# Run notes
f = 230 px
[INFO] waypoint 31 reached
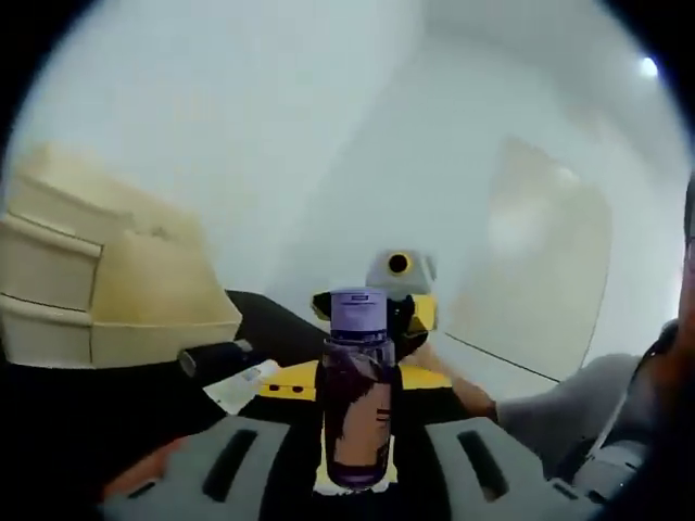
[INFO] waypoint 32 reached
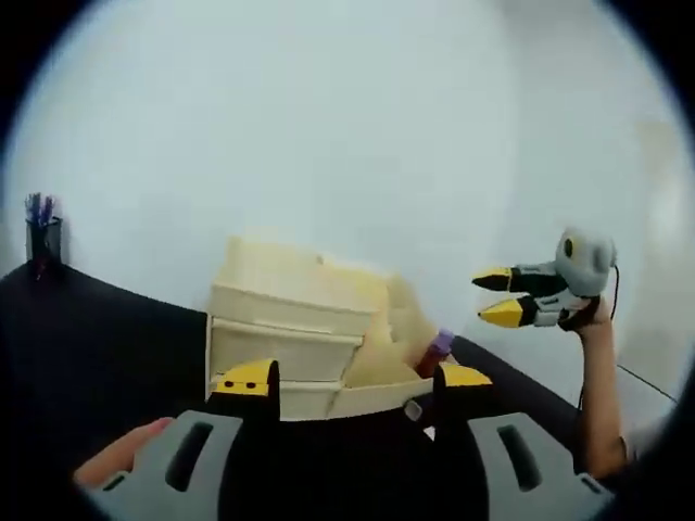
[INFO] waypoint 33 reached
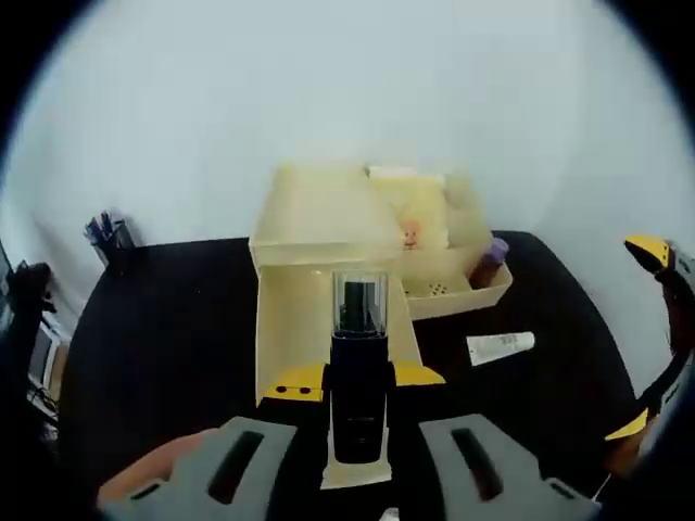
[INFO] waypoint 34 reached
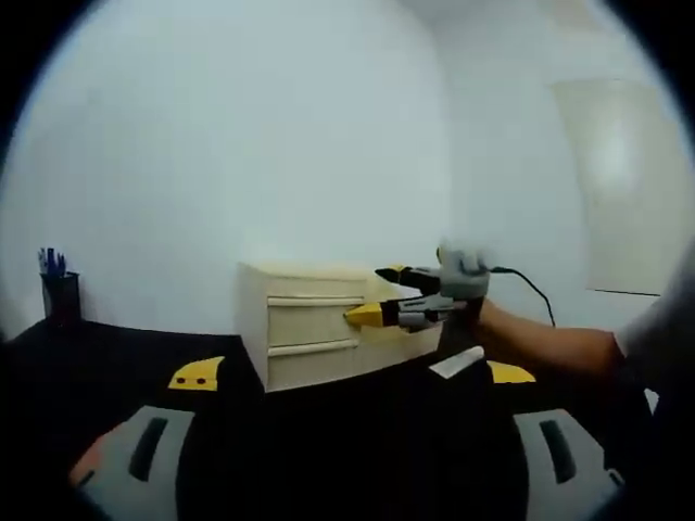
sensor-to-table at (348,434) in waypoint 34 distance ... 17.6 cm
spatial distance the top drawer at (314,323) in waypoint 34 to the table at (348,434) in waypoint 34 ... 13.6 cm
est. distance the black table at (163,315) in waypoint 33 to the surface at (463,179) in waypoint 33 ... 57.1 cm
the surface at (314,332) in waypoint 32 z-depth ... 17.4 cm
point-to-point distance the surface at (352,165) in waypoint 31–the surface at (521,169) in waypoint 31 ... 58.7 cm
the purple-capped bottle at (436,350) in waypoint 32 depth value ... 30.9 cm
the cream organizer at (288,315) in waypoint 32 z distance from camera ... 16.0 cm
